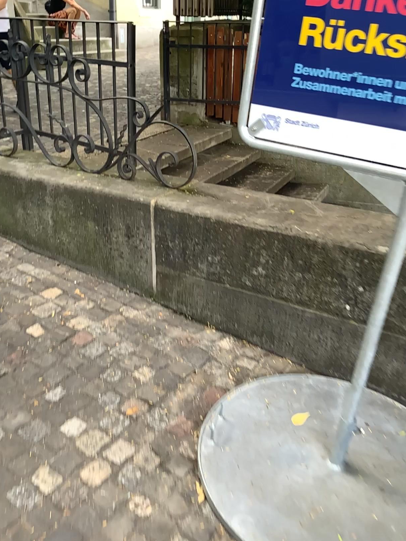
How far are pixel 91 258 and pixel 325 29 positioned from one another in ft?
6.13

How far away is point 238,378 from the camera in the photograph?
2.27 metres

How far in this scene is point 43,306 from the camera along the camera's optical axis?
262 centimetres

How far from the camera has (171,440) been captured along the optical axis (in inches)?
75.4

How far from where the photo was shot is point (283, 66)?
1.46m

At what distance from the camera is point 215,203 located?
250 centimetres

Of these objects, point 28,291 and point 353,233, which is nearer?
point 353,233

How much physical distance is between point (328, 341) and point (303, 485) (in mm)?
708

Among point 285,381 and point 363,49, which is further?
point 285,381

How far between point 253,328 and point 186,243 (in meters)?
0.51

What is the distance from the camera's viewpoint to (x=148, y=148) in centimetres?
446

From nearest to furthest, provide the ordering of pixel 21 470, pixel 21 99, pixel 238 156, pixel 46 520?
1. pixel 46 520
2. pixel 21 470
3. pixel 21 99
4. pixel 238 156

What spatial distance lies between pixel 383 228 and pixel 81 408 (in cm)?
139

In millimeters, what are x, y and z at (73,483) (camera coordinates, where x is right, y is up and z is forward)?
(-415, -683, 1709)

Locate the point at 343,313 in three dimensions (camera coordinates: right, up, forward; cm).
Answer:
(58, -18, 221)

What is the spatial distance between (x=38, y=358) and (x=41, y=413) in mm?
343

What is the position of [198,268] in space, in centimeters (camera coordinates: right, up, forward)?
(-2, 1, 252)

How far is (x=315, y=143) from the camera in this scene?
1.49 m

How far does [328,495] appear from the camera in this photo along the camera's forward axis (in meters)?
1.72

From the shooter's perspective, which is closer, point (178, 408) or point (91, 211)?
point (178, 408)

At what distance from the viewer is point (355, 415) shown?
80.5 inches

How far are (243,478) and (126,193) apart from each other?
4.84ft

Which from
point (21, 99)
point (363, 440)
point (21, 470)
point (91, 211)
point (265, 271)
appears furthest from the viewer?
point (21, 99)
